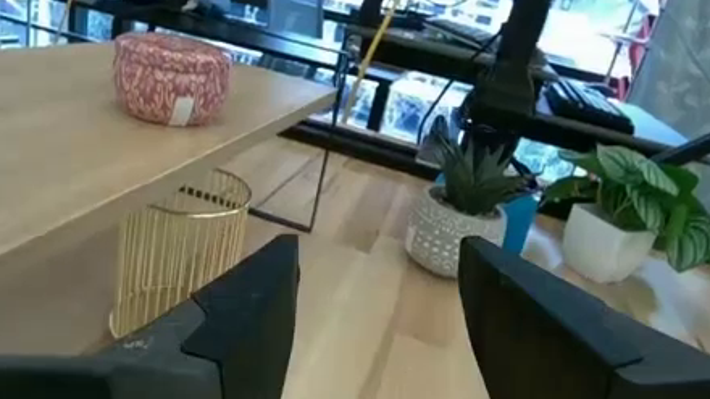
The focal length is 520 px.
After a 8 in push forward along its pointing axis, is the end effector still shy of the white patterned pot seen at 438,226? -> yes
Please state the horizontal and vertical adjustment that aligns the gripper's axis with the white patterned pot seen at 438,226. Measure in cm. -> 8 cm right, then 16 cm down.
